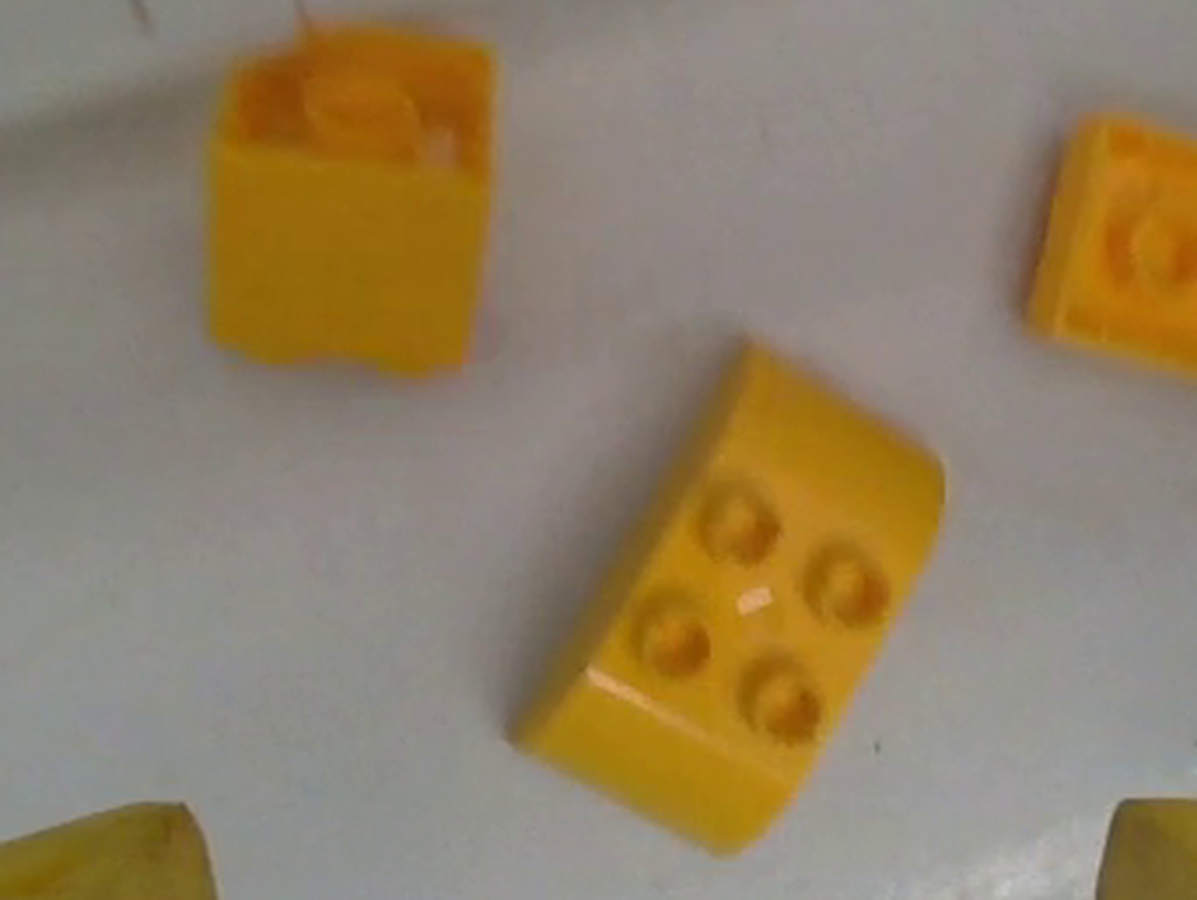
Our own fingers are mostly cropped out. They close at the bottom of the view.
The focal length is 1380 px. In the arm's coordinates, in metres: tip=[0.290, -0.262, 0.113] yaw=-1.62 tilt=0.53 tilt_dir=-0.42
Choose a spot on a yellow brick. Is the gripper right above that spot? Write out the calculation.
Yellow brick: pixel (355, 138)
Spot straight below the gripper: (507, 655)
Offset right in the picture ~ -0.020 m
Offset up in the picture ~ 0.064 m
Picture right, in the arm's axes = (cos(yaw), sin(yaw)) = (cos(-1.62), sin(-1.62)) = (-0.049, -0.999)
Picture up, in the arm's axes = (-sin(yaw), cos(yaw)) = (0.999, -0.049)
Move = offset right * picture right + offset up * picture up = -0.020 * (-0.049, -0.999) + 0.064 * (0.999, -0.049) = (0.065, 0.017) m
New position = tip + move = (0.290, -0.262) + (0.065, 0.017) = (0.355, -0.245) m
Length of the move = sqrt(0.065**2 + 0.017**2) = 0.067 m
Lined up (within 0.02 m)? 0.067 >= 0.02, so no
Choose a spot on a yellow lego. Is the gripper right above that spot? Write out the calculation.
Yellow lego: pixel (712, 670)
Spot straight below the gripper: (507, 655)
Offset right in the picture ~ 0.023 m
Offset up in the picture ~ 0.000 m
Picture right, in the arm's axes = (cos(yaw), sin(yaw)) = (cos(-1.62), sin(-1.62)) = (-0.049, -0.999)
Picture up, in the arm's axes = (-sin(yaw), cos(yaw)) = (0.999, -0.049)
Move = offset right * picture right + offset up * picture up = 0.023 * (-0.049, -0.999) + 0.000 * (0.999, -0.049) = (-0.001, -0.023) m
New position = tip + move = (0.290, -0.262) + (-0.001, -0.023) = (0.289, -0.285) m
Length of the move = sqrt((-0.001)**2 + (-0.023)**2) = 0.023 m
Lined up (within 0.02 m)? 0.023 >= 0.02, so no
